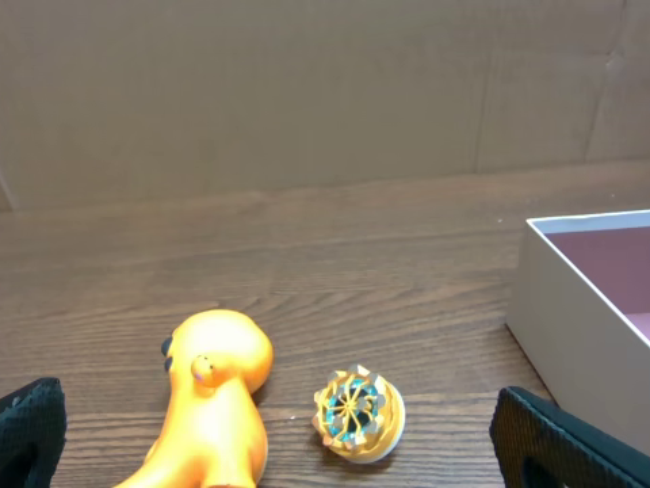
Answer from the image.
Q1. In the wrist camera image, does the small round gold toy near (359, 418) need to be moved right or left to be at the orange dinosaur toy near (209, 449)?
A1. Left

Q2. Advancing 0.04 meters: do the gripper fingertips pass the orange dinosaur toy near (209, 449)? True or false?
A2. False

